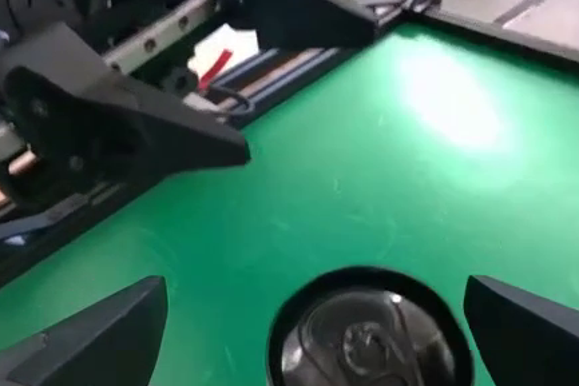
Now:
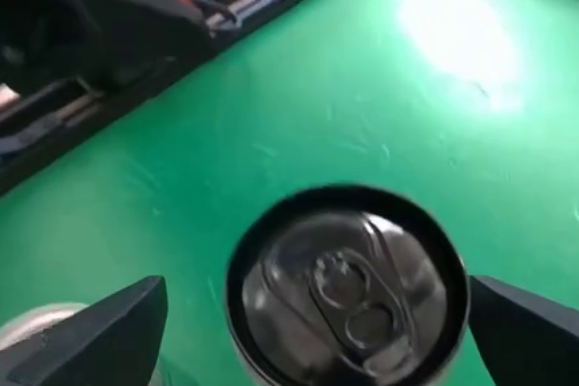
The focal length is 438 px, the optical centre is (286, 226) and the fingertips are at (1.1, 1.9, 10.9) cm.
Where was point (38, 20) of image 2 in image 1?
[97, 135]
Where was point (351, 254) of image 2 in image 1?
[374, 328]
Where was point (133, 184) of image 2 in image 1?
[153, 258]
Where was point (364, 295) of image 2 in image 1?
[384, 365]
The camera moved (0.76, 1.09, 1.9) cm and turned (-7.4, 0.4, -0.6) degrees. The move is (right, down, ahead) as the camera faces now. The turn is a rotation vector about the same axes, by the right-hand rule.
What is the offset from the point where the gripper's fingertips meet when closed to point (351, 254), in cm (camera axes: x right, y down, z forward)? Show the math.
In image 1: (374, 328)
Lens distortion: small
With the camera's turn undone = (374, 328) rotated by (7.4, -0.4, 0.6) degrees = (368, 271)
Parallax in x = 368 - 351 = 17 px
Pixels from centre = 368 - 286 = 82 px
Depth = (focal length * move right - pixels from centre * move ahead) / parallax = (438 * 0.76 - 82 * 1.9) / 17 = (332.88 - 155.8) / 17 = 177.08 / 17 = 10.4 cm
Right of the camera = (x - centre x) * depth / focal length = (351 - 286) * 10.4 / 438 = 1.5 cm
Down from the camera = (y - centre y) * depth / focal length = (254 - 226) * 10.4 / 438 = 0.7 cm
From the fingertips = (right, down, depth) - fingertips = (1.5, 0.7, 10.4) - (1.1, 1.9, 10.9) = (0.4, -1.2, -0.5) cm
If I closed now, would that point be between the fingertips? maybe
